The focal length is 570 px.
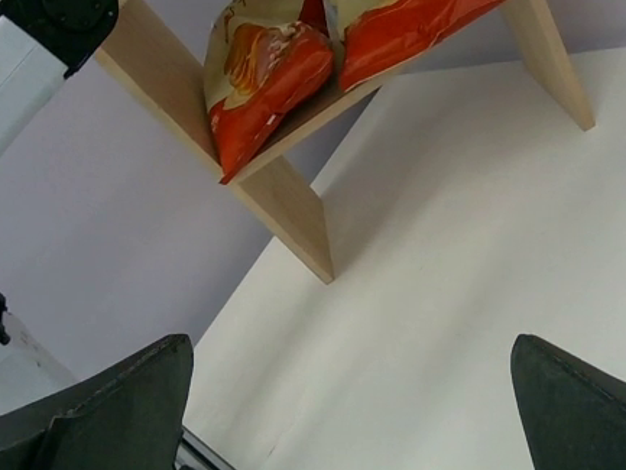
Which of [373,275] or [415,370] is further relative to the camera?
[373,275]

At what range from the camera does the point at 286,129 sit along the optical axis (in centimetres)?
64.6

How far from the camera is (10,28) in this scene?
0.380 metres

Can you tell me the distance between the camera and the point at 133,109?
837 mm

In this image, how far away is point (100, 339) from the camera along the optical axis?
84.7 cm

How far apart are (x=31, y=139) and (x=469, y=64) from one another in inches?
26.04

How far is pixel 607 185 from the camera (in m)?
0.596

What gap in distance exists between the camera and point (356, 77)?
1.894ft

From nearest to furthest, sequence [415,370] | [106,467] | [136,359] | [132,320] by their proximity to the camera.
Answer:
[106,467] → [136,359] → [415,370] → [132,320]

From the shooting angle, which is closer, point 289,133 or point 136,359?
point 136,359

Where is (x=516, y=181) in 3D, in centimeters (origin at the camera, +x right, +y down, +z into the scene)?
(25.1, -6.6, 68.6)

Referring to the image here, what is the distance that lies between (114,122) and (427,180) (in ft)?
1.458

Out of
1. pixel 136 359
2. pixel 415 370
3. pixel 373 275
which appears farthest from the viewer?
pixel 373 275

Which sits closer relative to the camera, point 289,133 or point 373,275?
point 289,133

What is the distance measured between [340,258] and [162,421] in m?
0.685

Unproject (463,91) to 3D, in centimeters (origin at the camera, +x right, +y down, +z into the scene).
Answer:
(23.6, -22.4, 88.7)

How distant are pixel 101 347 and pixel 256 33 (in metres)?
0.505

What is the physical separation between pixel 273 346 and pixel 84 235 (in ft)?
1.009

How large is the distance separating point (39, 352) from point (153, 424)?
422mm

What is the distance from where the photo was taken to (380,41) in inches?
22.34

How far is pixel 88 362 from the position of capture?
84.0 cm

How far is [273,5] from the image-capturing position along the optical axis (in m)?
0.697

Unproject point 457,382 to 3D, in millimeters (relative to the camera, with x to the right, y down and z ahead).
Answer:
(146, 149, 556)
